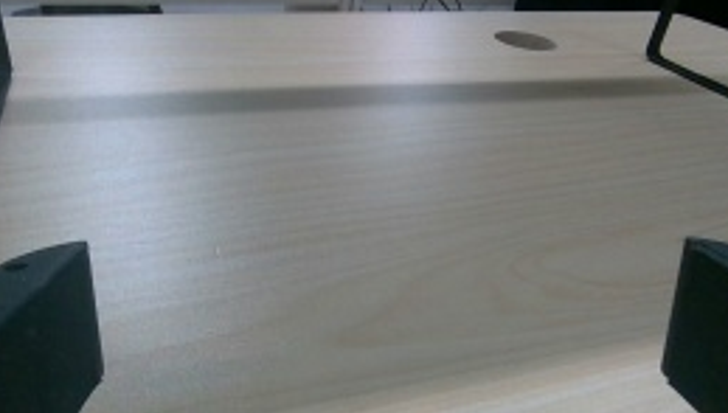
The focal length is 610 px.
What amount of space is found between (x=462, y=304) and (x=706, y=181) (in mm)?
206

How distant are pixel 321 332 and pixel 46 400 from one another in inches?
5.52

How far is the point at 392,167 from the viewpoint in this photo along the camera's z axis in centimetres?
32.4

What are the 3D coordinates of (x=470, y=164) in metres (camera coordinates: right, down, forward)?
(0.058, -0.023, 0.337)

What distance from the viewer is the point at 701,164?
37.6 cm

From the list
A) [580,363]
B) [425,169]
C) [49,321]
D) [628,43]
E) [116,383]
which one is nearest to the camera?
[49,321]

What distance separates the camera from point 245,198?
0.278m

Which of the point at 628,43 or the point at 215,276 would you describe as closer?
the point at 215,276

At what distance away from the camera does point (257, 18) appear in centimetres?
52.3

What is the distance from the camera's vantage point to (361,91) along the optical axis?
409 millimetres

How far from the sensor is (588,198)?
1.054 feet

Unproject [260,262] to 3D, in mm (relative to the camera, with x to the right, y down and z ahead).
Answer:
(-41, 22, 240)

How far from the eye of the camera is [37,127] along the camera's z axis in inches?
12.19

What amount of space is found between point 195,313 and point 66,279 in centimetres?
13.4

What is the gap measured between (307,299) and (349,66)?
10.36 inches

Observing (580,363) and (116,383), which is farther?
(580,363)

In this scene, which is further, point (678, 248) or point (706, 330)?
point (678, 248)

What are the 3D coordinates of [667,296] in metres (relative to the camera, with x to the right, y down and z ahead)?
(0.124, 0.037, 0.255)

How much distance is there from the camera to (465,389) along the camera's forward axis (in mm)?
198

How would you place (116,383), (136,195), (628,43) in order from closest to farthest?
(116,383)
(136,195)
(628,43)

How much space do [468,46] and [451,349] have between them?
1.209ft

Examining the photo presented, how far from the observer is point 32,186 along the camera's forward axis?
26.4cm

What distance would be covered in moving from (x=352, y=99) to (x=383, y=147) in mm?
66
